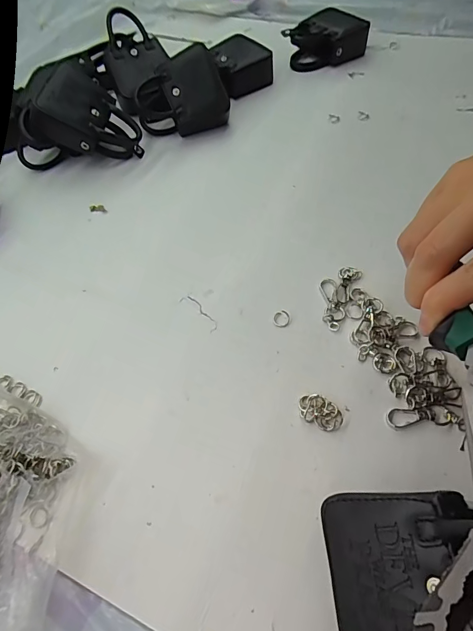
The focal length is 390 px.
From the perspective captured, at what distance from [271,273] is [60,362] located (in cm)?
18.1

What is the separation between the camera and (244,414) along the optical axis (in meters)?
0.263

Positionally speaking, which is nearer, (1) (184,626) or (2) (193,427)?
(1) (184,626)

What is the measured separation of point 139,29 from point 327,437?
0.489 metres

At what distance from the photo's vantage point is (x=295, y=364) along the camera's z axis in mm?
280

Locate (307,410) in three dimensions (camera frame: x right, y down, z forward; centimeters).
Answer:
(4.7, 6.3, 25.5)

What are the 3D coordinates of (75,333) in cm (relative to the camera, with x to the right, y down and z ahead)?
(-12.7, 1.4, 30.5)

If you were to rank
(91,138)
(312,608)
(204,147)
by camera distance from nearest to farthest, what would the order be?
(312,608)
(91,138)
(204,147)

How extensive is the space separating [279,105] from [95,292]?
309 mm

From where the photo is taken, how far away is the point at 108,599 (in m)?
0.212

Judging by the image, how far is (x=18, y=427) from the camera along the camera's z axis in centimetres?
25.6

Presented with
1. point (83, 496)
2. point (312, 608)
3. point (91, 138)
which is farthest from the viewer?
point (91, 138)

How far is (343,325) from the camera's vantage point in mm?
293

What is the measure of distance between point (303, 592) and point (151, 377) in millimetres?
160

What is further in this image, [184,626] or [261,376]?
[261,376]

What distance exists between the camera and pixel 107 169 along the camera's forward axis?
0.421 metres

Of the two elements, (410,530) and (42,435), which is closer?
(410,530)

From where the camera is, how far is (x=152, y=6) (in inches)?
24.17

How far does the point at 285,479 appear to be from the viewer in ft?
0.780

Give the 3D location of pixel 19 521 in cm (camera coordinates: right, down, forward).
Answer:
(-13.1, 12.4, 23.2)

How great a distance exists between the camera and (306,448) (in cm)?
24.7

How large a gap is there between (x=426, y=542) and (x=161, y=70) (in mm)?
457

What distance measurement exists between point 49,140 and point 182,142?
137mm
